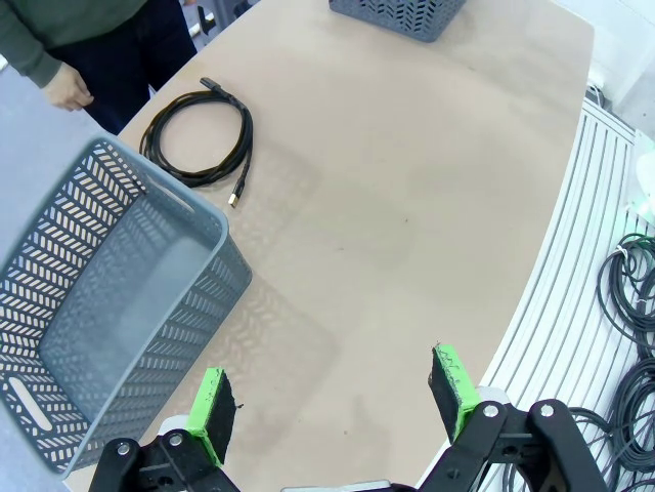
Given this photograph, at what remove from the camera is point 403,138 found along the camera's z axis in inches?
18.02

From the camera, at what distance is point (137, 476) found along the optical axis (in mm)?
83

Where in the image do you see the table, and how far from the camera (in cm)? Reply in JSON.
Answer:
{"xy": [409, 205], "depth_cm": 42.8}

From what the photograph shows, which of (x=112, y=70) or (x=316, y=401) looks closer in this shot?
(x=316, y=401)

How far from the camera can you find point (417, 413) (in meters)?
0.354

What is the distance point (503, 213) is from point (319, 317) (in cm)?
25.3

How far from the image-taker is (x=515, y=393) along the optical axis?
0.483 meters

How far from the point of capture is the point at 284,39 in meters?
0.533

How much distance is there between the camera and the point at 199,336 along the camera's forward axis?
0.360m

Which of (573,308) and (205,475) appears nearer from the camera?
(205,475)

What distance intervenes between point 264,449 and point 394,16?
62.2 centimetres

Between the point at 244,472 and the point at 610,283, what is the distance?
2.091ft

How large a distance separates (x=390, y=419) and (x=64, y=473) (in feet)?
1.075

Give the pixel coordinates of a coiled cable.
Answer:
[194, 180]

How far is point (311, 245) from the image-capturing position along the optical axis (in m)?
0.418

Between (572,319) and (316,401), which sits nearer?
(316,401)

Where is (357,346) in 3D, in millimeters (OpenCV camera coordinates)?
(32, 101, 380)

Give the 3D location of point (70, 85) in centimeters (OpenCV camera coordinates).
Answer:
(-51.6, -33.2, 56.3)

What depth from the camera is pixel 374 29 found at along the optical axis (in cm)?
53.2
